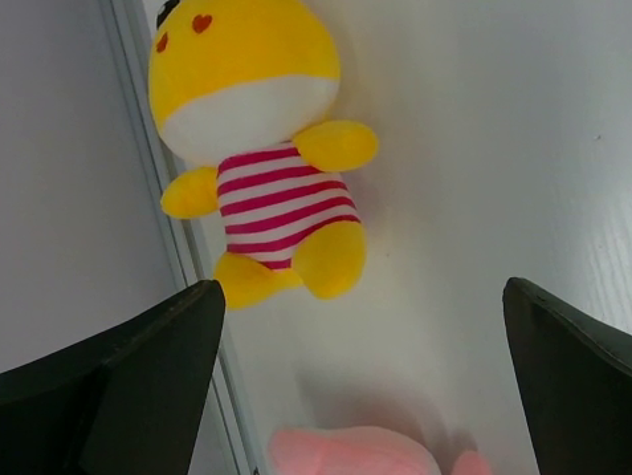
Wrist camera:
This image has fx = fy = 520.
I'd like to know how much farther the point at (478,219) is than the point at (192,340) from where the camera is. About 6.7 inches.
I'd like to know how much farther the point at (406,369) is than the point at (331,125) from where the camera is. About 2.5 inches.
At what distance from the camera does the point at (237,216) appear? About 11.3 inches.
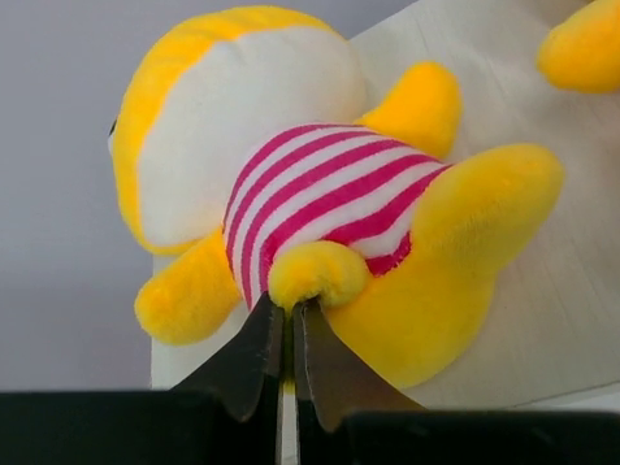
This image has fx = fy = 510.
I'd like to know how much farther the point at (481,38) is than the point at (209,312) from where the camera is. About 2.7 inches.
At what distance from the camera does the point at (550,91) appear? About 8.0 inches.
